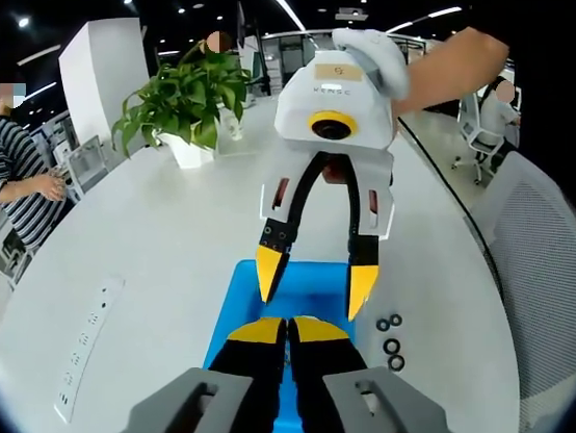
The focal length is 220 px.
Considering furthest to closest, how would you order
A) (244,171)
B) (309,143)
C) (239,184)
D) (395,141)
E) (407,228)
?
(395,141) → (244,171) → (239,184) → (407,228) → (309,143)

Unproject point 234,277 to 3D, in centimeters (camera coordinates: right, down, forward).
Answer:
(-5.4, 6.2, 21.2)

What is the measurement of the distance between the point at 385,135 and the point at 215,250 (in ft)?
0.93

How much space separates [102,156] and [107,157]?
0.350 feet

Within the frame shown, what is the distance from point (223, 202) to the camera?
16.47 inches

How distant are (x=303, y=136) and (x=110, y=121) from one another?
11.040 ft

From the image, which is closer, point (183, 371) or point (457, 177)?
point (183, 371)

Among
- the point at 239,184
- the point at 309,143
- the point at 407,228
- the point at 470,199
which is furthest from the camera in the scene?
the point at 470,199

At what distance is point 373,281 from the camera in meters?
0.15

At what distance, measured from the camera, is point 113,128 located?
0.40 m

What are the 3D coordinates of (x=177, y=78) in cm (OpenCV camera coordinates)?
(-26.5, -33.3, 40.2)

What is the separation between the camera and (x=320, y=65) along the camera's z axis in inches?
3.96

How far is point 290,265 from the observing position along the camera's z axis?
0.22 m

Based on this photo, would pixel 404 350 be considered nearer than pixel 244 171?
Yes

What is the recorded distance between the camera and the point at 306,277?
22.4 cm

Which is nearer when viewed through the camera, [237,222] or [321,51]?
[321,51]

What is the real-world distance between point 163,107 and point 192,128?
9.3 centimetres

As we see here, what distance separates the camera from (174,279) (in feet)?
0.92

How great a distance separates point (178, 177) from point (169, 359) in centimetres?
48.4

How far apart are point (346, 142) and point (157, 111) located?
485 millimetres

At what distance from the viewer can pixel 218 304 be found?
0.805 ft

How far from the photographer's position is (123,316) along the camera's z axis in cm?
22.6

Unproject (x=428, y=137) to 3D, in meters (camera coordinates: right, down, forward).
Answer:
(1.975, -1.102, 2.468)
